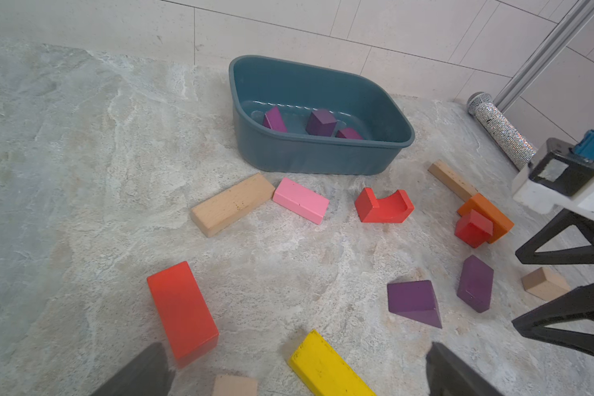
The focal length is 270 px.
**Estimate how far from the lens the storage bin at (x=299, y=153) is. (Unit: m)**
Looks like 0.322 meters.

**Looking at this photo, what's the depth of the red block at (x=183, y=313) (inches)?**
The depth is 7.7 inches.

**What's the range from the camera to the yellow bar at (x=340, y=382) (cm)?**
I'd say 20.5 centimeters.

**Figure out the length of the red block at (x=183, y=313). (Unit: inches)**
It measures roughly 2.5 inches.

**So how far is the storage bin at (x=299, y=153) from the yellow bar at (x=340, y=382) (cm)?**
Roughly 21.6 centimeters.

